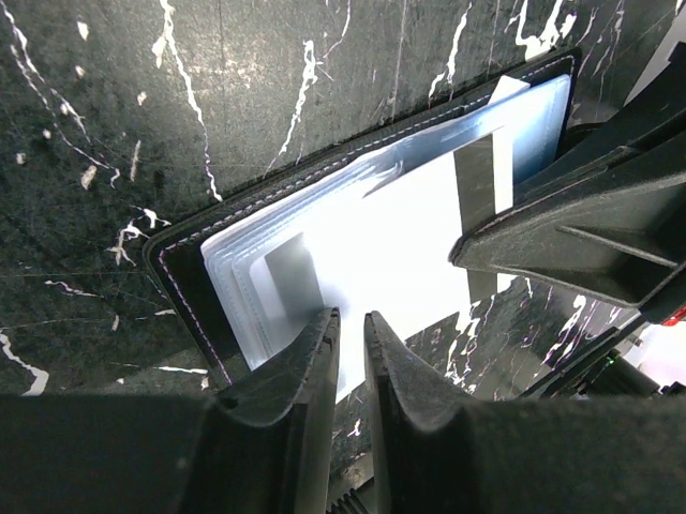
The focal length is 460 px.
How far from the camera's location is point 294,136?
4.66 inches

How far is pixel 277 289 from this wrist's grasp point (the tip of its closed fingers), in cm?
2.8

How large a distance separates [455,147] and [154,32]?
9.0 centimetres

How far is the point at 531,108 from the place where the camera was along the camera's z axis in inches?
6.10

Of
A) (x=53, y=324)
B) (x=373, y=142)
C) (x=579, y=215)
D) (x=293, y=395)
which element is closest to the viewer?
(x=293, y=395)

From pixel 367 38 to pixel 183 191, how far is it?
0.058 m

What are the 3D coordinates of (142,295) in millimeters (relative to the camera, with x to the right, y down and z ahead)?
(-51, 10, 119)

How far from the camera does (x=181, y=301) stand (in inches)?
4.92

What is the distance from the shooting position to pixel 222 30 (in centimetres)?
9.4

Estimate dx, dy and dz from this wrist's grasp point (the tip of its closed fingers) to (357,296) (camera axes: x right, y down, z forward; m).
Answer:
(0.003, -0.006, 0.003)

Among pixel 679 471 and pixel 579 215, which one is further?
pixel 579 215

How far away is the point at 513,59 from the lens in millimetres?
150

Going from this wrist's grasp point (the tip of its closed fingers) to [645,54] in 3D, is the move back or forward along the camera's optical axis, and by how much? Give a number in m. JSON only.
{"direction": "forward", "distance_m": 0.050}

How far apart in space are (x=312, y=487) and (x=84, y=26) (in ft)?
0.296

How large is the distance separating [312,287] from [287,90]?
57 mm

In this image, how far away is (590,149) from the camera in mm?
157

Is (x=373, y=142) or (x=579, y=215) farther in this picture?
(x=579, y=215)

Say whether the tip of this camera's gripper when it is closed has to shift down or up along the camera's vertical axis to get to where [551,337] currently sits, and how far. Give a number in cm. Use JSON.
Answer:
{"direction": "down", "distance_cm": 4.6}

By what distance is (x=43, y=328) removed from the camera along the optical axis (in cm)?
10.8

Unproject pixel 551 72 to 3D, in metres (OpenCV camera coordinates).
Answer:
(0.074, -0.065, 0.162)

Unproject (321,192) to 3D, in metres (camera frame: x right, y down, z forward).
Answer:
(-0.006, -0.018, 0.127)

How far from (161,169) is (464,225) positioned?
0.324 ft

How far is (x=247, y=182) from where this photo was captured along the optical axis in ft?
0.387

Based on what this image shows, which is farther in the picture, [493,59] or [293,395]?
[493,59]

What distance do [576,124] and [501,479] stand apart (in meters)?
0.203

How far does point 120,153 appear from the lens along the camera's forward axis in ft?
0.315

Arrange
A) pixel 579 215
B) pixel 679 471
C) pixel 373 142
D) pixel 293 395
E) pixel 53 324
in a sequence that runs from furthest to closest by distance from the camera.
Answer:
pixel 579 215 → pixel 373 142 → pixel 53 324 → pixel 293 395 → pixel 679 471
